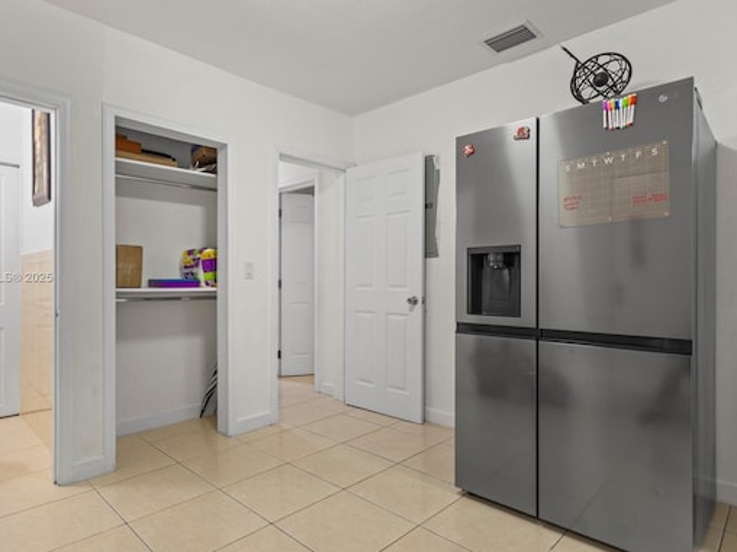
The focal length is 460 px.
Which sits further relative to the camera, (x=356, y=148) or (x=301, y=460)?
(x=356, y=148)

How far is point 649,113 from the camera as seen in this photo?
6.21ft

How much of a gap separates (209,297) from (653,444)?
297 centimetres

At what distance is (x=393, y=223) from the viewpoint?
373cm

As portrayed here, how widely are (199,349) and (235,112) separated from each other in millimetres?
1866

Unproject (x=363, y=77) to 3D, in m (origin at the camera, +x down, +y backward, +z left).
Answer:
(-1.45, -3.36, 0.05)

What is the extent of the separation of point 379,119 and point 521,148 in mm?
2043

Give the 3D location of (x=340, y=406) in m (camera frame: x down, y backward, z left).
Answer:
(1.15, -4.01, 0.26)

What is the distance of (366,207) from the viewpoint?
3.90 m

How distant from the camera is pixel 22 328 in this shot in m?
3.49

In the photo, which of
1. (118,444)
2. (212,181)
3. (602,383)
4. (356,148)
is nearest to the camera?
(602,383)

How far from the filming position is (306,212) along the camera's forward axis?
5.24m

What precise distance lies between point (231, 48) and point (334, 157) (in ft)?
4.36

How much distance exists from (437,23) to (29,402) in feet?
13.2

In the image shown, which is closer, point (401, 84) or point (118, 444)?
point (118, 444)

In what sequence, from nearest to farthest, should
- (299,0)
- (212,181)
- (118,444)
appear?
(299,0), (118,444), (212,181)

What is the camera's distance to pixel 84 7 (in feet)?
7.70

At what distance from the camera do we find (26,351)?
3435 mm

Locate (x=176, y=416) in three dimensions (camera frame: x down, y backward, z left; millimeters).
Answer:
(1089, -3427, 1490)

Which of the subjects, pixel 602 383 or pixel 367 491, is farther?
pixel 367 491

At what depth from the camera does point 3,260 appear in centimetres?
344

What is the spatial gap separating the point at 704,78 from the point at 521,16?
0.98 m

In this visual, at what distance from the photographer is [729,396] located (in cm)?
242
